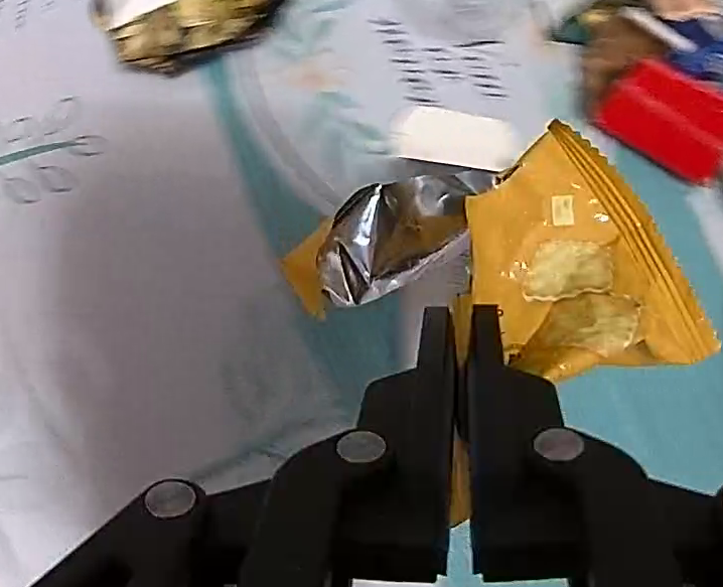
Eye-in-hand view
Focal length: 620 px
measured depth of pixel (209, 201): 24.7 centimetres
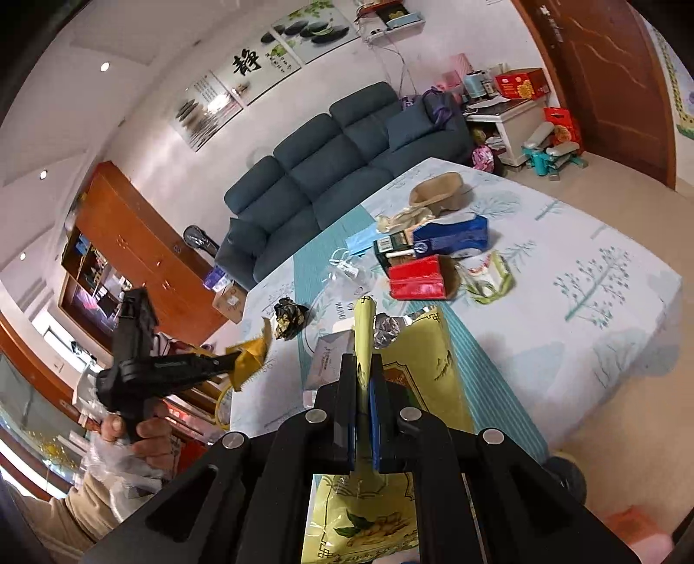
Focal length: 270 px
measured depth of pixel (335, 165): 225.3 centimetres
